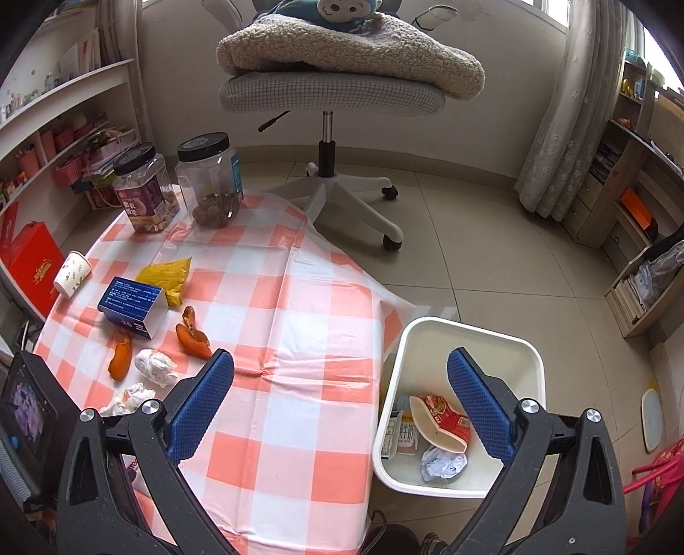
Pixel 211,401 and pixel 487,115 differ in depth, and the closer of them is pixel 211,401.
From the viewpoint of this photo, pixel 167,133 is 105.9 centimetres away.
Between pixel 230,299 and pixel 487,115, the distance is 137.3 centimetres.
Of the two, pixel 556,331 and pixel 426,444, the farther is pixel 556,331.
Of the two, pixel 436,277 and pixel 230,299, the farther is pixel 436,277.
The vector from pixel 167,133 to pixel 436,277 has a length of 151.9 centimetres.
